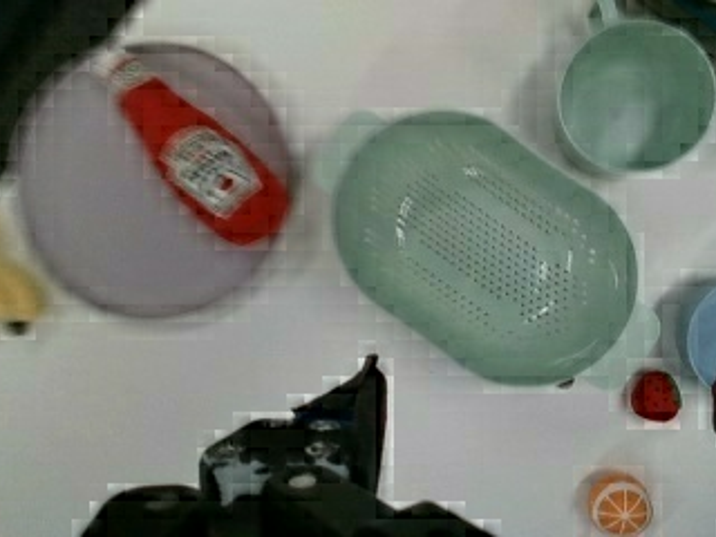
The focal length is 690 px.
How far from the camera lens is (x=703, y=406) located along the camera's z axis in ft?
1.914

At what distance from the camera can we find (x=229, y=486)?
4.25 inches

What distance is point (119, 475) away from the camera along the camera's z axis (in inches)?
24.28

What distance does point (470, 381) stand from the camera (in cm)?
59.9

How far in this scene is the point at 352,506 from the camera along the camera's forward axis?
9.6 cm

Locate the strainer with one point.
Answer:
(488, 245)

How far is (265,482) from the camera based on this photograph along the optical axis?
10.7cm

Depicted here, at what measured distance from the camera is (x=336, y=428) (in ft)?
0.403

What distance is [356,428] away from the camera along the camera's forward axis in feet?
0.400
